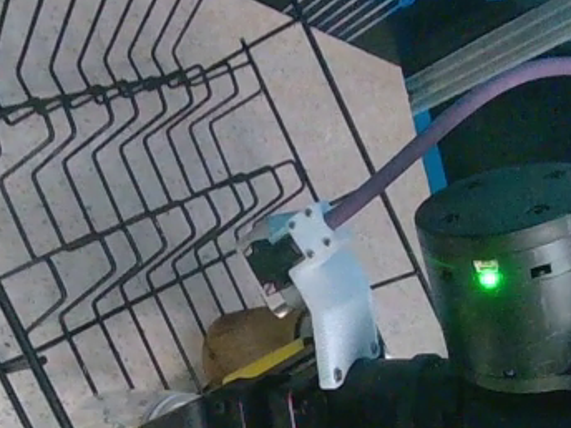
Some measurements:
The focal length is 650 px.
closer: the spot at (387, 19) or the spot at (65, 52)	the spot at (65, 52)
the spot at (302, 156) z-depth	663 millimeters
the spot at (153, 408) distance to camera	351 millimeters
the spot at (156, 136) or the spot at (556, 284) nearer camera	the spot at (556, 284)
